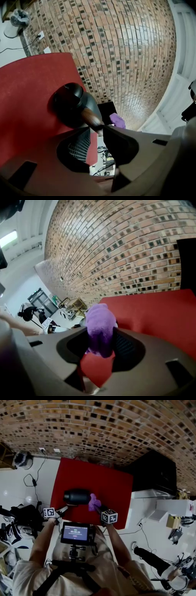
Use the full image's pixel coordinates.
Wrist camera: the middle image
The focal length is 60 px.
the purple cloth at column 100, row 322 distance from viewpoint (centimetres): 8.6
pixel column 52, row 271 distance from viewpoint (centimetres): 161.8
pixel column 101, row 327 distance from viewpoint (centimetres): 8.1
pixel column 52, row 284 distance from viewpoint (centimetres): 266.4
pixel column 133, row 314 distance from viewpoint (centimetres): 30.6
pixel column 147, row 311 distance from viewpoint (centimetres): 26.1
